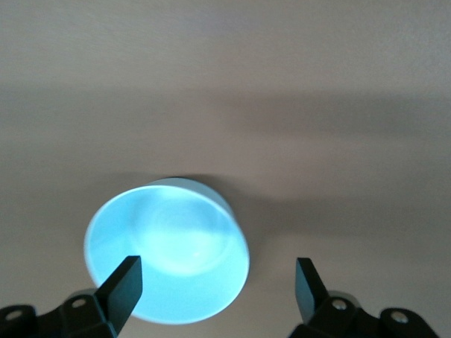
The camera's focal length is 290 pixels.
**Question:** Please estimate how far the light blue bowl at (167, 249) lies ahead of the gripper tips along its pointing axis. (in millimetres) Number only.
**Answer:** 87

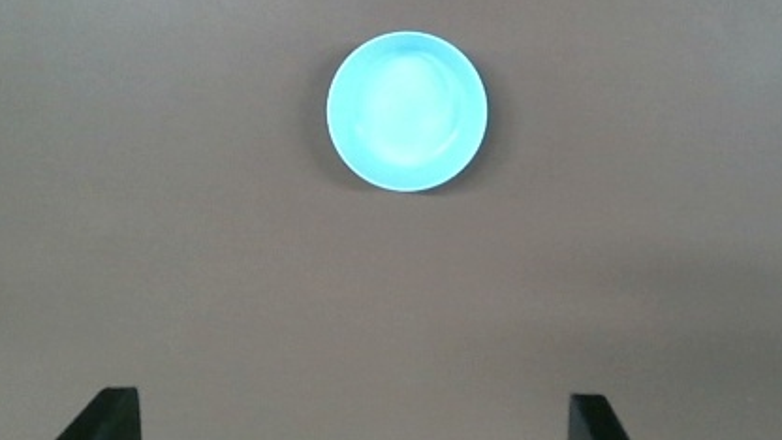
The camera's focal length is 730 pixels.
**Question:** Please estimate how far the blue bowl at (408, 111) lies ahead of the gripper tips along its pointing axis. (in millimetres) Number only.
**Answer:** 429

